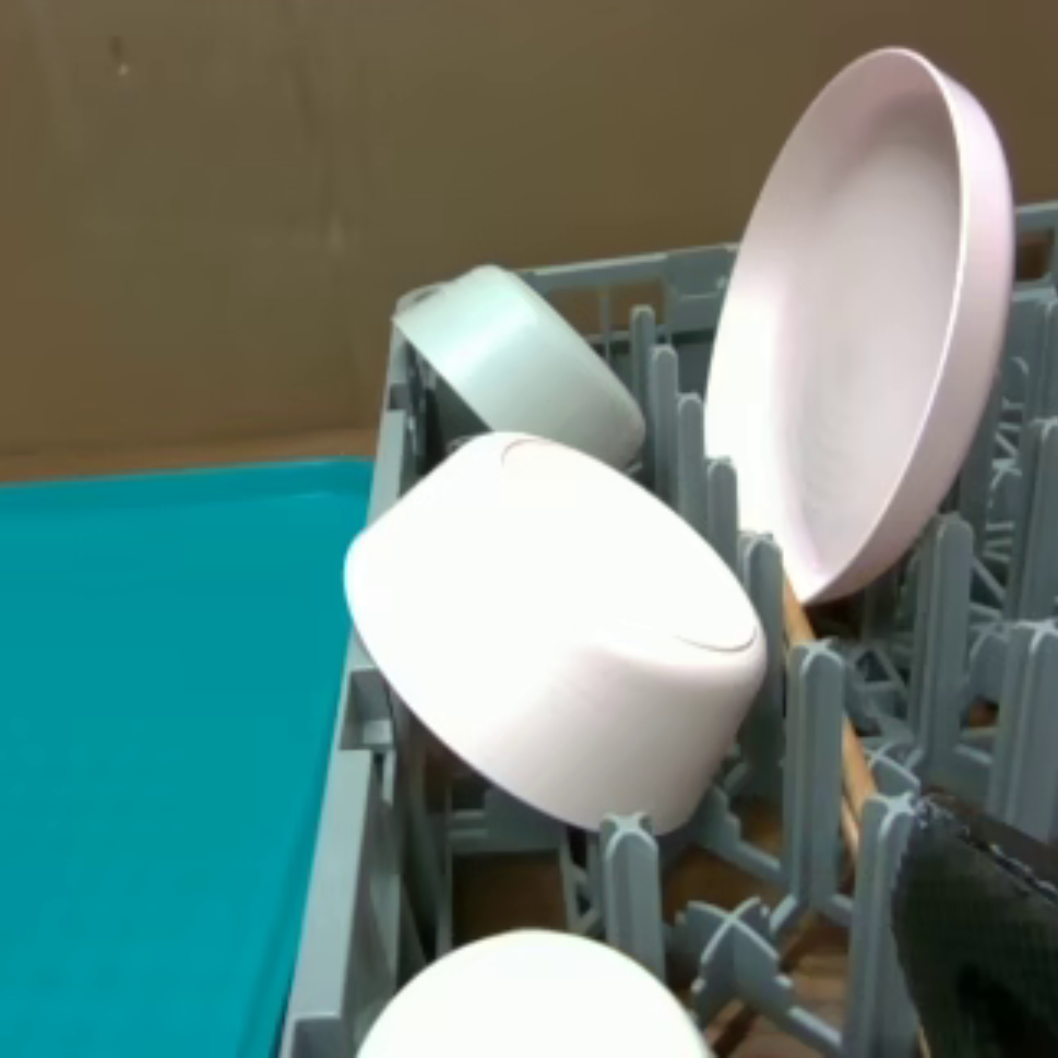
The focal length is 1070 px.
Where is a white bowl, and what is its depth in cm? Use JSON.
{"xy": [548, 604], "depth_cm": 24.7}
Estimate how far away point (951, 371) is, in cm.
26.1
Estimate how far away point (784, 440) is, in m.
0.401
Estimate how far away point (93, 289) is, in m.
0.648
